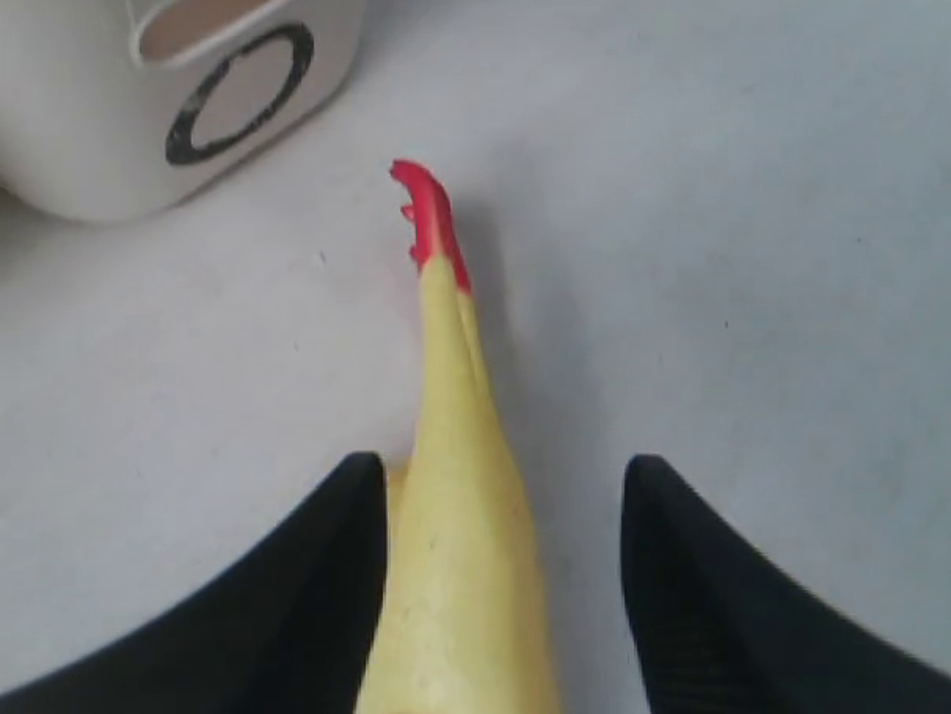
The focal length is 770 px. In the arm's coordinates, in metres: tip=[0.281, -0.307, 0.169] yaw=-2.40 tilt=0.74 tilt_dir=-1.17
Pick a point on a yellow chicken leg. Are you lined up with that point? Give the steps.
Yellow chicken leg: pixel (465, 510)
Where the gripper would land if lowered straight down: (359, 545)
Error right in the picture ≈ 0.018 m
Error up in the picture ≈ 0.006 m
Picture right, in the arm's axes = (cos(yaw), sin(yaw)) = (cos(-2.40), sin(-2.40)) = (-0.737, -0.675)
Picture up, in the arm's axes = (-sin(yaw), cos(yaw)) = (0.675, -0.737)
Move = error right × picture right + error up × picture up = 0.018 × (-0.737, -0.675) + 0.006 × (0.675, -0.737) = (-0.009, -0.017) m
Target = tip + move = (0.281, -0.307) + (-0.009, -0.017) = (0.272, -0.324) m
Distance to move = √((-0.009)² + (-0.017)²) = 0.019 m
Lined up (within 0.02 m)? 0.019 < 0.02, so yes
